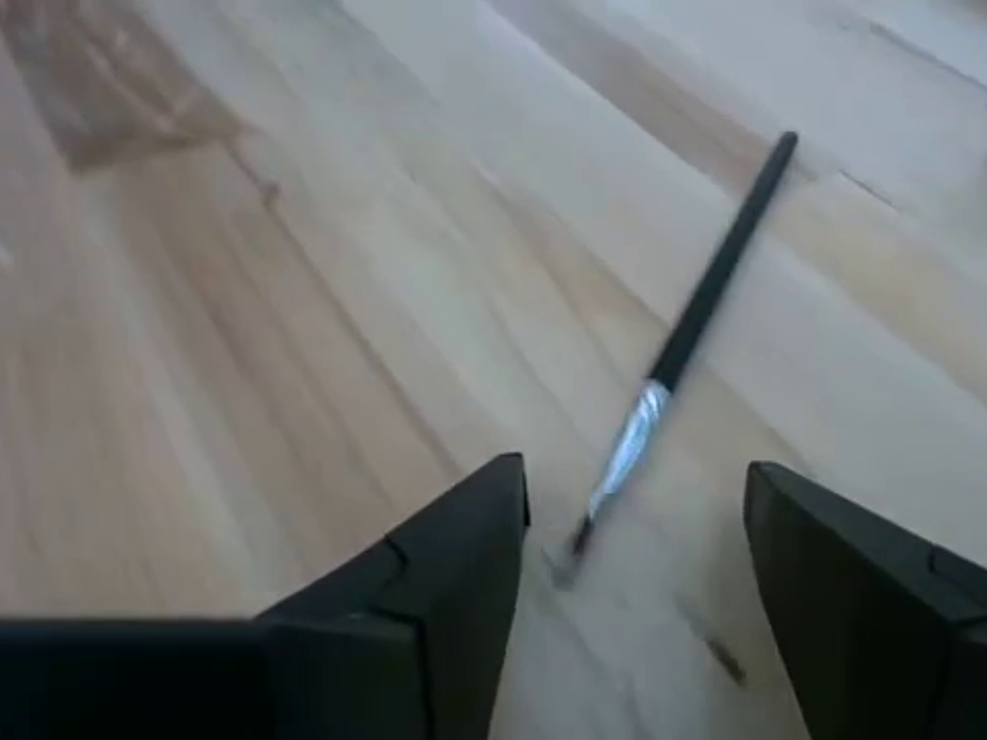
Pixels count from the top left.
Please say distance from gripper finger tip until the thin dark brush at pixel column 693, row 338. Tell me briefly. Estimated at 41 mm.
